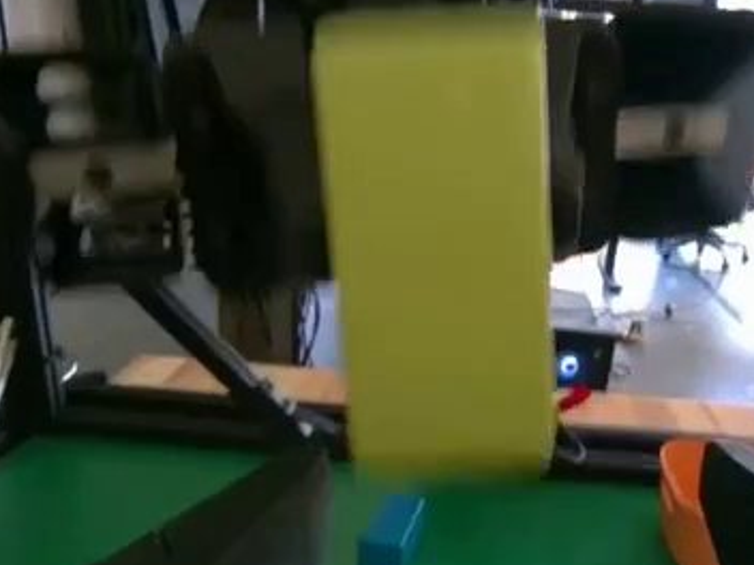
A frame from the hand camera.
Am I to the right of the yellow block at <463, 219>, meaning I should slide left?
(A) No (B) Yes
(B) Yes
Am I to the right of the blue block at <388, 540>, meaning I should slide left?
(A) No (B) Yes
(B) Yes
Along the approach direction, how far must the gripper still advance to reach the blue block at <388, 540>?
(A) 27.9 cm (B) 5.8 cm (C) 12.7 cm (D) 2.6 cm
(A) 27.9 cm
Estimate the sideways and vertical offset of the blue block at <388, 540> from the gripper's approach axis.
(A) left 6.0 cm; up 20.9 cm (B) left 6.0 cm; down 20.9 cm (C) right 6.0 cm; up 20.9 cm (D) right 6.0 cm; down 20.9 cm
(B) left 6.0 cm; down 20.9 cm
